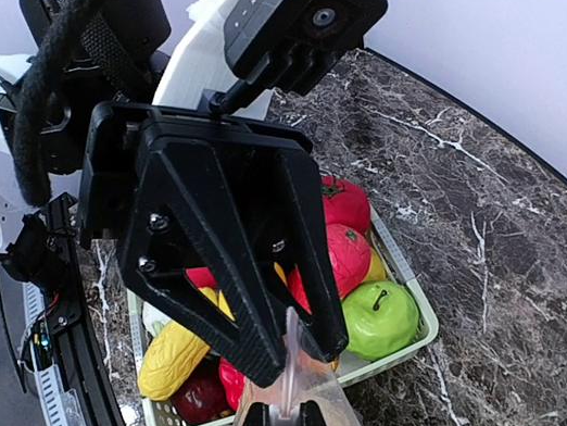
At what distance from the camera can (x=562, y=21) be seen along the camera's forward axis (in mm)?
357

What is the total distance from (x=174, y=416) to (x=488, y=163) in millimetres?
545

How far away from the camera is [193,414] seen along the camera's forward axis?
322mm

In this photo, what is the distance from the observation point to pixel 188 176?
111 millimetres

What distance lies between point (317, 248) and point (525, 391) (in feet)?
1.201

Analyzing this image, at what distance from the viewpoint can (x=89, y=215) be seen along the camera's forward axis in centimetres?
12.8

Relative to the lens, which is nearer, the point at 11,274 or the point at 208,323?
the point at 208,323

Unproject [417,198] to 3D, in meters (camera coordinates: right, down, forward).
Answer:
(0.188, -0.021, 0.499)

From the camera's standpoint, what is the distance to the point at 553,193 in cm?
45.4

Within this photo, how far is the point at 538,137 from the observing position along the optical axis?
1.644 ft

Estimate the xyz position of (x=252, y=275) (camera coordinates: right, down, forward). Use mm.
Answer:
(-9, 18, 106)

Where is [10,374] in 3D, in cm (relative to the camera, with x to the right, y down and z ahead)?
(-43.8, 25.2, 44.3)

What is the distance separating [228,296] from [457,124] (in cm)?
58.4

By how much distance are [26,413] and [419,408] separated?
21.06 inches

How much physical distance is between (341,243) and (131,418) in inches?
13.15

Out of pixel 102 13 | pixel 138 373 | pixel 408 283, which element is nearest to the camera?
pixel 102 13

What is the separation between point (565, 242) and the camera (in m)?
0.406

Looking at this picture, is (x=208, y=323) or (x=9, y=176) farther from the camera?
(x=9, y=176)

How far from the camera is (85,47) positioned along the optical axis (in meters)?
0.154

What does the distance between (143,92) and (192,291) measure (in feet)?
0.330

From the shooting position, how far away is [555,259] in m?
0.396

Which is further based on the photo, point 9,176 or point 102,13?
point 9,176

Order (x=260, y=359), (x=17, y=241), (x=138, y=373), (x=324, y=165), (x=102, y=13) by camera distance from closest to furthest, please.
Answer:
1. (x=260, y=359)
2. (x=102, y=13)
3. (x=138, y=373)
4. (x=17, y=241)
5. (x=324, y=165)
